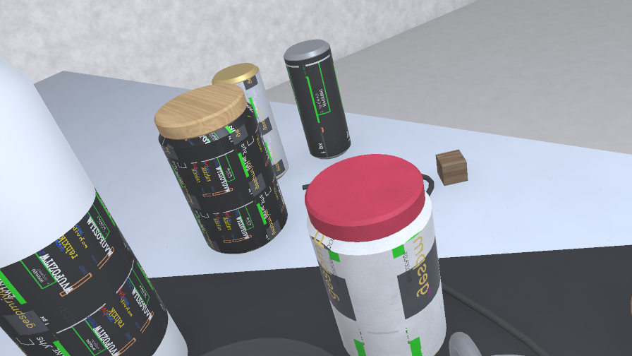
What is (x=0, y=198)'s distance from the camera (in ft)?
0.78

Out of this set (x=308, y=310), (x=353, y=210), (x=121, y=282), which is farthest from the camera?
(x=308, y=310)

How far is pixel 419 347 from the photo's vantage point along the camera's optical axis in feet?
0.99

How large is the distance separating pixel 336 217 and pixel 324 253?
0.03 m

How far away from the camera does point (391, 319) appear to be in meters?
0.28

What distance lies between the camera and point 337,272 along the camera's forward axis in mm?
273

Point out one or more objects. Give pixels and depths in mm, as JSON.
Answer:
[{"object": "can", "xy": [318, 98], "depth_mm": 525}, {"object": "jar", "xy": [223, 167], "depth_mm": 404}, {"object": "block", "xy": [451, 167], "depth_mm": 465}]

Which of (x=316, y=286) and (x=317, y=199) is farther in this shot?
(x=316, y=286)

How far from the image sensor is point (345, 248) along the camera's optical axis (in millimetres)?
259

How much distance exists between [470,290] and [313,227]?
156 millimetres

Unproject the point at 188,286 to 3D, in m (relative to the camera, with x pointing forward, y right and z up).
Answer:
(0.439, -0.119, -0.101)

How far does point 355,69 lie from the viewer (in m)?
2.83

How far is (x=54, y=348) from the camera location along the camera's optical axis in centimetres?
28.5

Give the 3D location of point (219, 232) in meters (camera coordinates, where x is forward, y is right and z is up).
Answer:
(0.442, -0.091, -0.051)

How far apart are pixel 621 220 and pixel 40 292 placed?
42.4cm

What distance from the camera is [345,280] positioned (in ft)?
0.90

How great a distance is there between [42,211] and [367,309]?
0.19 m

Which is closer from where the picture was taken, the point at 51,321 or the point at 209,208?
the point at 51,321
